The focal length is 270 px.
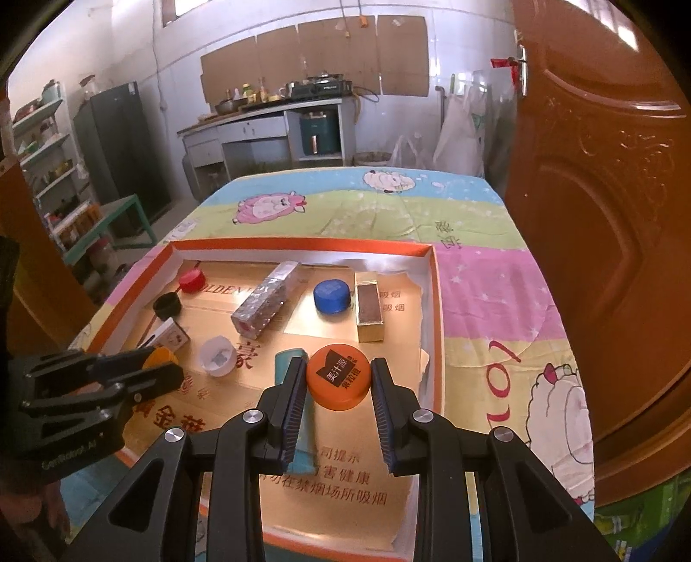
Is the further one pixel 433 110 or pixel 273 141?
pixel 273 141

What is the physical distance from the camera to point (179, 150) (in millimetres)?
1969

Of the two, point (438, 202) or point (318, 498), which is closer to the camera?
point (318, 498)

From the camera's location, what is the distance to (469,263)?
24.8 cm

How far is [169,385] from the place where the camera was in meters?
0.132

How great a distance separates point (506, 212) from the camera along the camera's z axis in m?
0.330

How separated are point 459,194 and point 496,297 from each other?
0.232 m

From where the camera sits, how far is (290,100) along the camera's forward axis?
3.986 ft

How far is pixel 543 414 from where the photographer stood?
132 mm

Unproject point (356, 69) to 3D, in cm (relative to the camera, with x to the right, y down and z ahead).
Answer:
(11.0, -156.2, 134.5)

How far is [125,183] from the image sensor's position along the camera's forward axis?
1.662 metres

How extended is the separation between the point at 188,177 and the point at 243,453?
2506mm

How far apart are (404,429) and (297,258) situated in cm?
20.6

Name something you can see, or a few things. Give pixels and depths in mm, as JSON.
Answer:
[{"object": "darker orange cap", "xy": [339, 381], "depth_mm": 112}]

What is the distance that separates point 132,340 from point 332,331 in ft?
0.678

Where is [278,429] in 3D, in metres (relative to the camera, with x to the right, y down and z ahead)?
(-0.019, 0.041, 0.073)

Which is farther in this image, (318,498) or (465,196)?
(465,196)

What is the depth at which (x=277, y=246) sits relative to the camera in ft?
0.826
